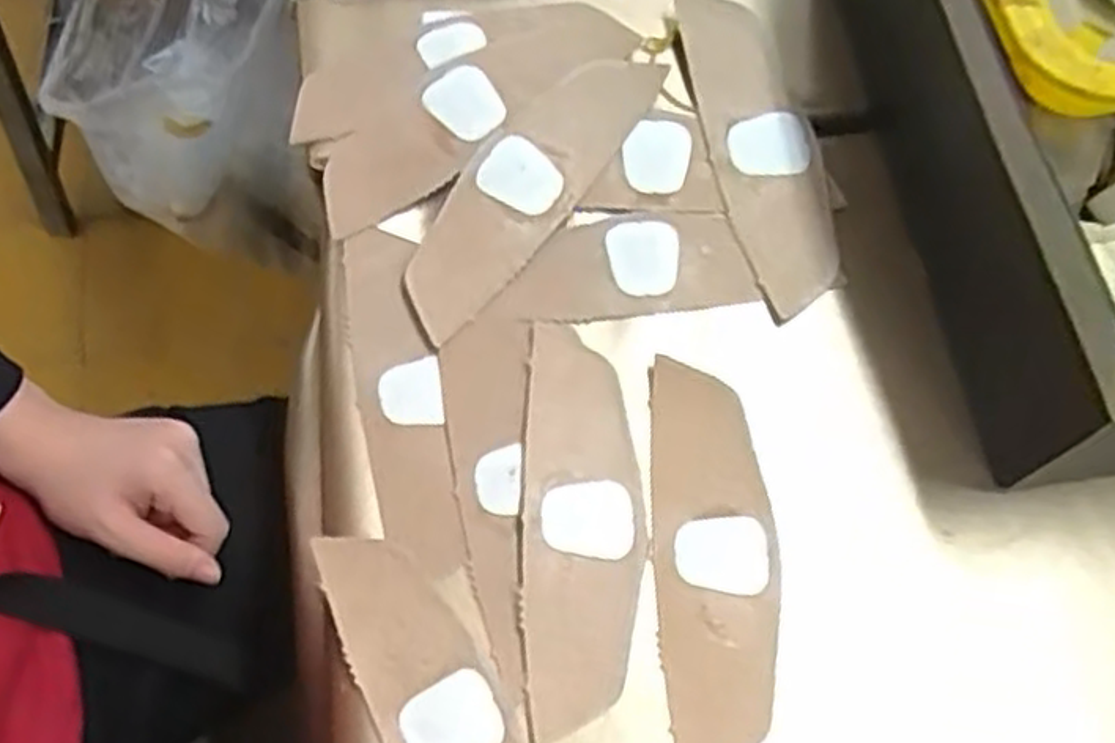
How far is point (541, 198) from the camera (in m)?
0.505
